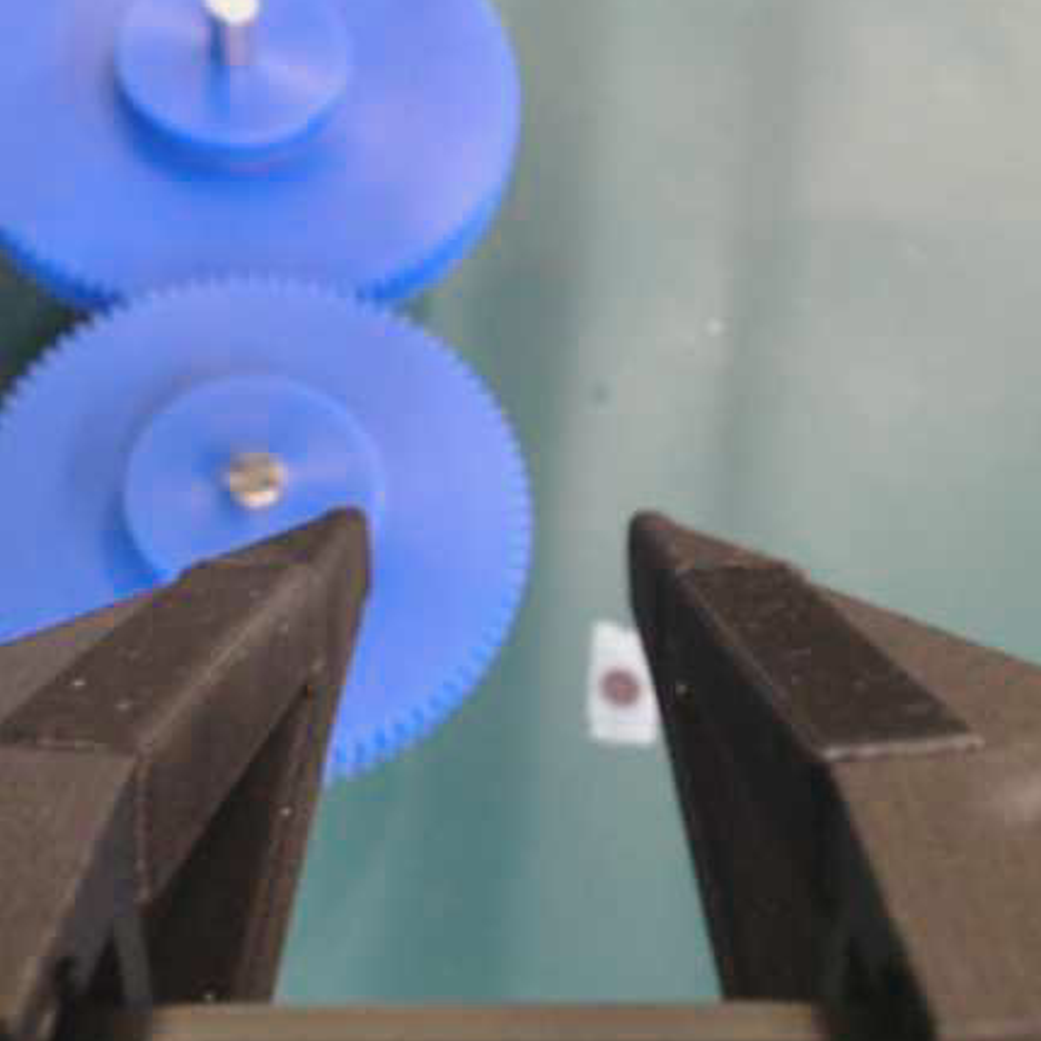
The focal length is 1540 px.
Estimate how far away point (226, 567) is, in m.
0.139
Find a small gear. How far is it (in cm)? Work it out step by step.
Location: (436, 492)
Edges: (0, 403), (516, 604)
Span in pixels = √((516 - 0)² + (604 - 403)²) = 554 px
Physical span ≈ 12.6 cm
Distance = focal length · physical span / span in pixels = 1540 · 12.6 / 554 = 35.0 cm
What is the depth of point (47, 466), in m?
0.342
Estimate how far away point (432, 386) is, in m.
0.368
